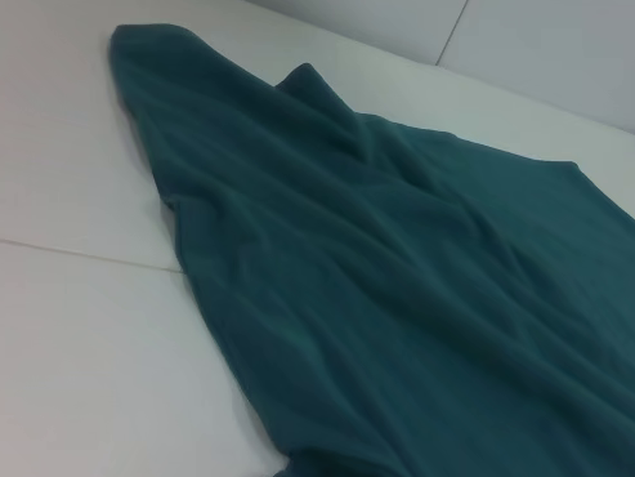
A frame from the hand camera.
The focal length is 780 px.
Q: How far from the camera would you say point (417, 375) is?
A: The depth is 347 mm.
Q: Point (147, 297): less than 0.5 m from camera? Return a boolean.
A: true
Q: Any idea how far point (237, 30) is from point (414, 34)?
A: approx 294 mm
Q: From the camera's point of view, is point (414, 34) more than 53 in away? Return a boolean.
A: false
